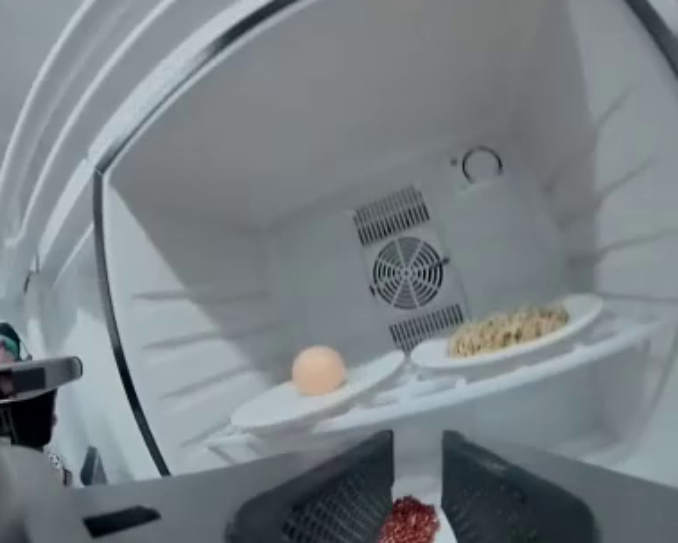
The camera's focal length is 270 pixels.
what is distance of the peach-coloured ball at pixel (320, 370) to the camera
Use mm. From the lens, the peach-coloured ball at pixel (320, 370) is about 217 mm away.
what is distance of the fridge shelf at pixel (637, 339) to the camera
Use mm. From the lens, the fridge shelf at pixel (637, 339) is about 85 mm away.
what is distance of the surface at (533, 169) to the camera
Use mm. From the lens, the surface at (533, 169) is about 230 mm away.
